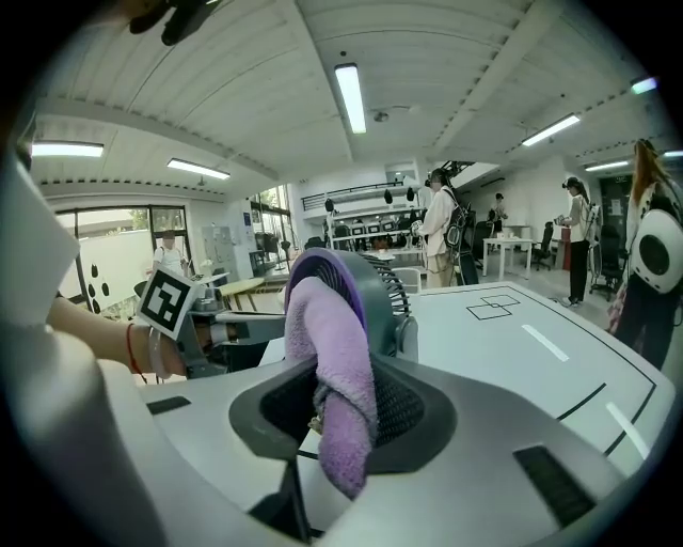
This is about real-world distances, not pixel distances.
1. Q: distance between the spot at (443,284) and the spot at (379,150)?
The distance separating the spot at (443,284) and the spot at (379,150) is roughly 3.26m.
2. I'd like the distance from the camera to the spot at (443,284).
The camera is separated from the spot at (443,284) by 1.41m.
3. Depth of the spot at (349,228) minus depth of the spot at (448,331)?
The depth gap between the spot at (448,331) and the farther spot at (349,228) is 2.93m.
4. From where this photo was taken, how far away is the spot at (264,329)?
From the lens, the spot at (264,329) is about 0.16m away.
